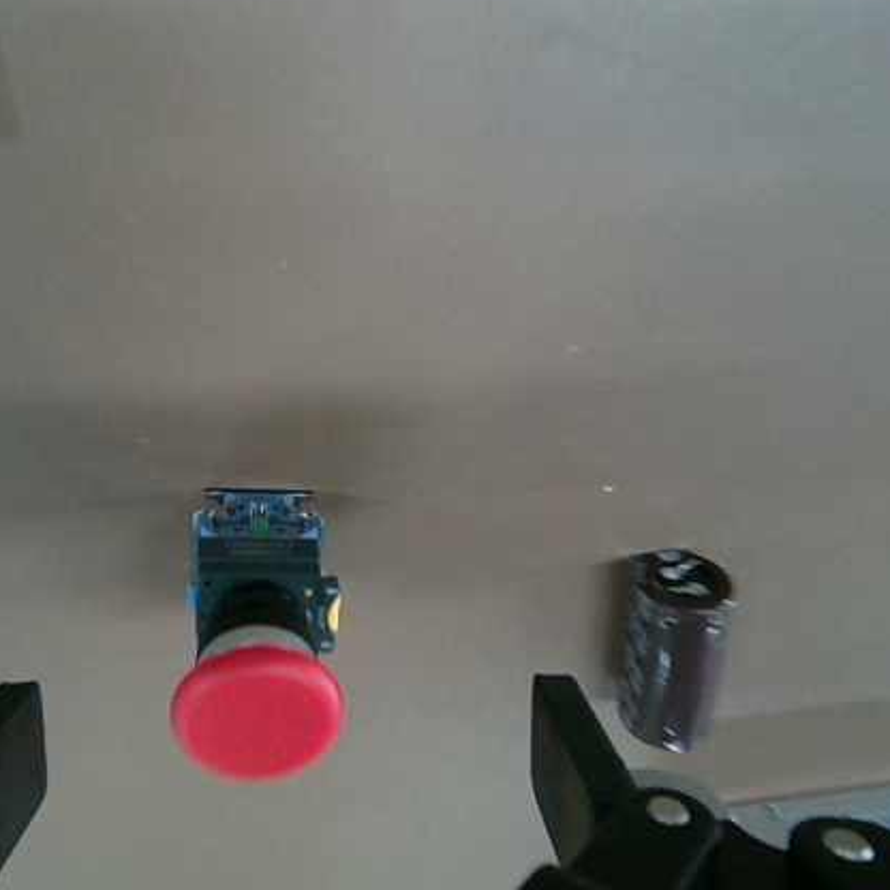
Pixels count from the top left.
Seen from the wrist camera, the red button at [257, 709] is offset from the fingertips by 0.009m to the left.
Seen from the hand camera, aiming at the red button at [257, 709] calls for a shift down.
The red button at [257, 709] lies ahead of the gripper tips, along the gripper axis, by 0.022m.
